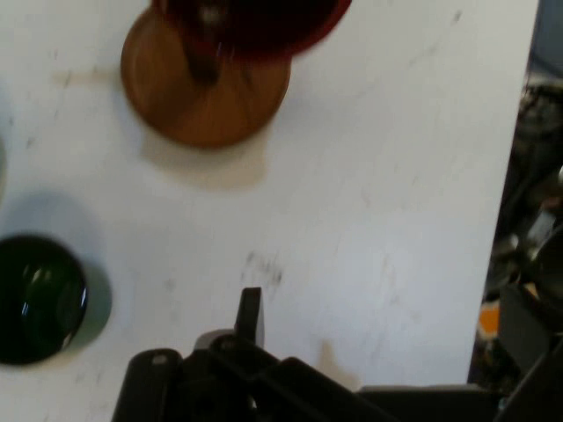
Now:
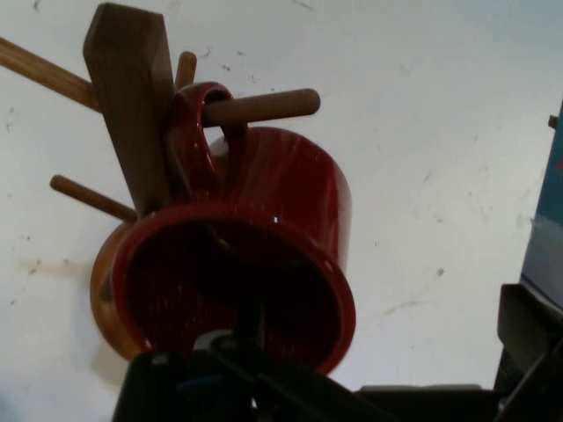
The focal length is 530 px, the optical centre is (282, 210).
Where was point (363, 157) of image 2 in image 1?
out of view
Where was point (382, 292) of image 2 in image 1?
[400, 50]
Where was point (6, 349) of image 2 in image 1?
[61, 153]
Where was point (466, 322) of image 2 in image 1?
[486, 63]
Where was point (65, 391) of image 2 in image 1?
[122, 179]
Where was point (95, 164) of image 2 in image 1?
out of view
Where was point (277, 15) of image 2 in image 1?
out of view
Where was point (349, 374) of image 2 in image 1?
[377, 128]
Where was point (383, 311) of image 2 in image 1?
[403, 67]
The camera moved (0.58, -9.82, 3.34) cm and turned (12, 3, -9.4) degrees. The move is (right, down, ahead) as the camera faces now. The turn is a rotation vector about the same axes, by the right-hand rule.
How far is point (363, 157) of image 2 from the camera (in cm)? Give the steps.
Same point in image 1: out of view, so can't triangulate
Depth by eye ≈ 53.0 cm
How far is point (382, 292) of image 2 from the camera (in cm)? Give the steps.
Same point in image 1: (400, 50)
Lens distortion: small
Corrected for the turn = (400, 50) rotated by (-12, -3, 9.4) degrees = (382, 184)
Shift in y = 184 - 292 = -108 px
Pixels from centre = 184 - 210 = -26 px
Depth = (focal length · move down - pixels from centre · move ahead) / shift = (530 · (-9.82) - (-26) · 3.34) / (-108) = (-5204.6 - (-86.84)) / (-108) = -5117.76 / (-108) = 47.4 cm
